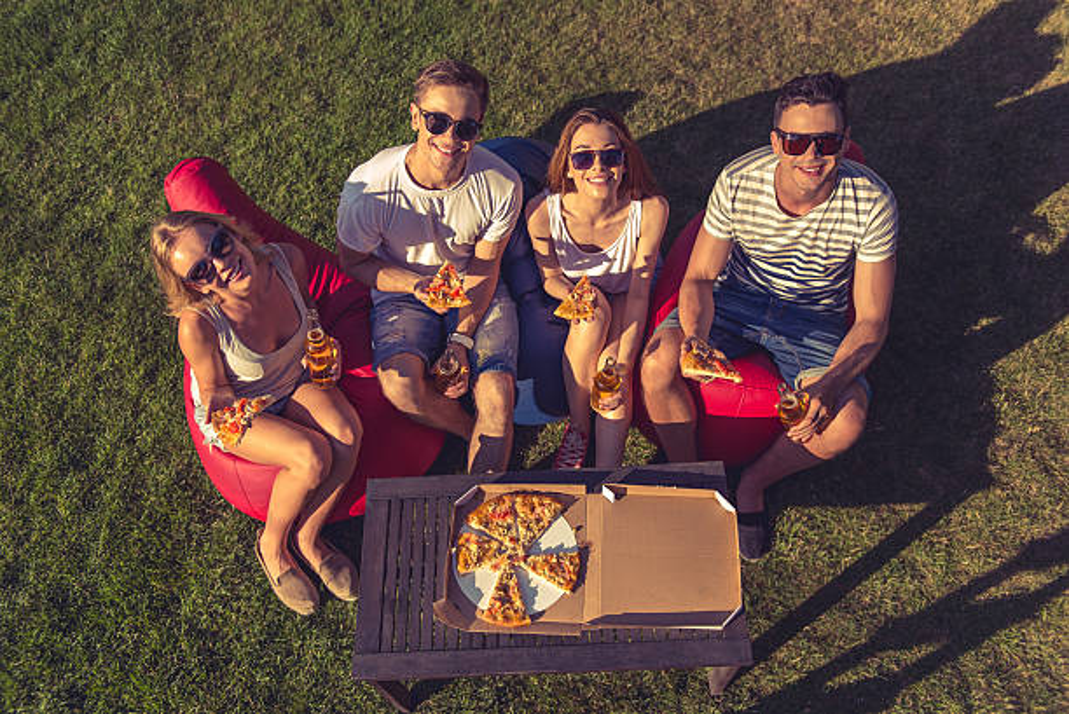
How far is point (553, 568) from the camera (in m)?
3.246
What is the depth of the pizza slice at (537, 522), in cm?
337.3
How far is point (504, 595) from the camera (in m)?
3.191
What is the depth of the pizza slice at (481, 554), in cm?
331.1
